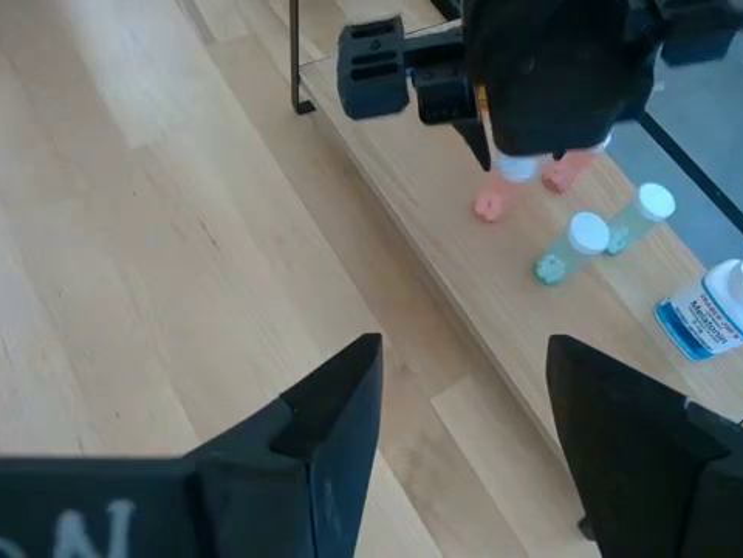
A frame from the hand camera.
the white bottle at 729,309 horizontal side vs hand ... right
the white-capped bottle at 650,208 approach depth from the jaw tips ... 9 inches
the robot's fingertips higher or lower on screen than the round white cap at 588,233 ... lower
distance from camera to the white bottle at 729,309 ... 12 inches
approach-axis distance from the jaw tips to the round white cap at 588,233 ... 8 inches
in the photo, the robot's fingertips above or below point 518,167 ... below
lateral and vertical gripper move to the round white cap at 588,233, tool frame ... right 4 inches, down 1 inch
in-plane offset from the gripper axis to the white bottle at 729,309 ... right 7 inches, down 3 inches
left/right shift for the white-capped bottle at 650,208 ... right 6 inches
